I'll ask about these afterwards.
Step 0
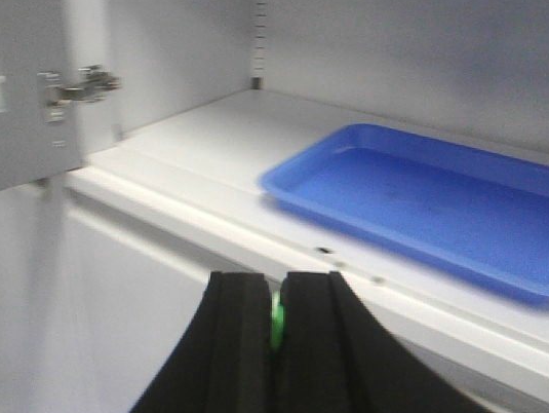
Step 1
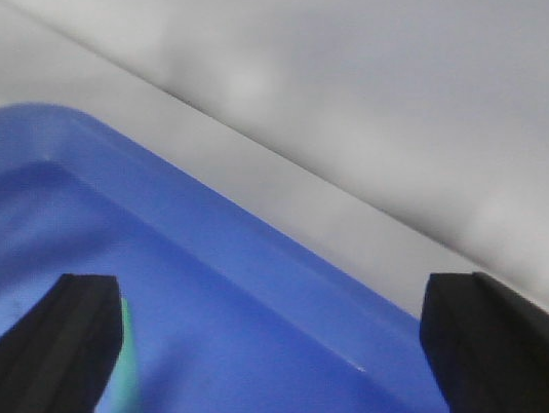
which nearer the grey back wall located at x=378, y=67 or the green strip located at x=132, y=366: The green strip
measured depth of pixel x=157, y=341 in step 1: 25 centimeters
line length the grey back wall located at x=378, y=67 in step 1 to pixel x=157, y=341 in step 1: 24 centimeters
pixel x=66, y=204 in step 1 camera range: 30 centimeters
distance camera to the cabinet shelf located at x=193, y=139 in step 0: 75 centimeters
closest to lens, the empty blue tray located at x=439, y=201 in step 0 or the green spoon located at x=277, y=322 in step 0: The green spoon
